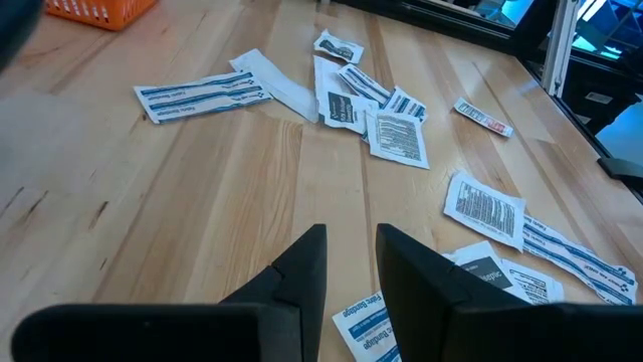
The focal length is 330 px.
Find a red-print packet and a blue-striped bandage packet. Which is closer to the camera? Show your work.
Red-print packet: at (465, 109), depth ~ 32.5 cm
Blue-striped bandage packet: at (224, 92), depth ~ 24.1 cm
Depths: 24.1 < 32.5
Closer: blue-striped bandage packet
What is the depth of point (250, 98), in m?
0.245
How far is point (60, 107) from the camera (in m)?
0.193
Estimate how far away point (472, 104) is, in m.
0.342
